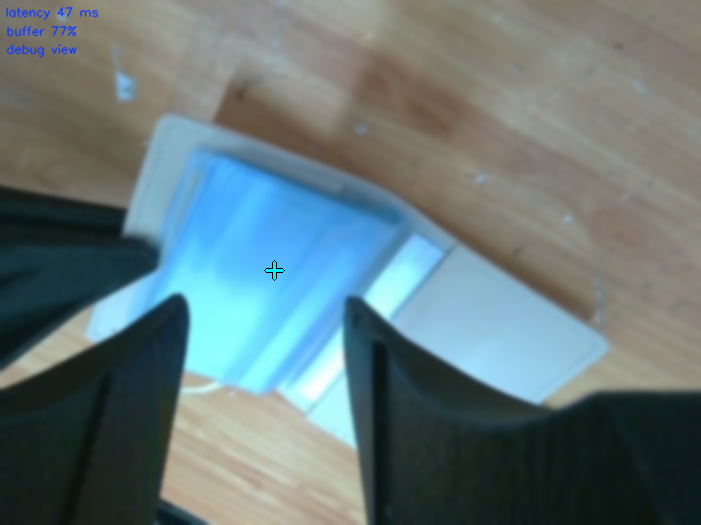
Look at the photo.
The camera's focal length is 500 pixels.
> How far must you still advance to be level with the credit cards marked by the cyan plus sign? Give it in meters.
0.017
